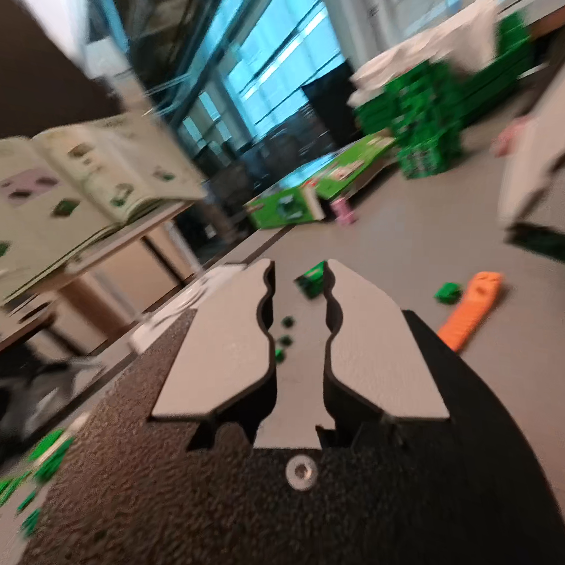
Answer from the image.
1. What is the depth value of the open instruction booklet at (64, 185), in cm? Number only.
42.0
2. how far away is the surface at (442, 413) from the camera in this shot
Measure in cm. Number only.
6.1
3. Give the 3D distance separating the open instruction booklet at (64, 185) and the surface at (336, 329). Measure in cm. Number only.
49.0
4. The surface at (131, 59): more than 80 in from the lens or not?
yep
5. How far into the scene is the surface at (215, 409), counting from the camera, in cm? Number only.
6.5
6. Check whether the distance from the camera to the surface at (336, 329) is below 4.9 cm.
nope
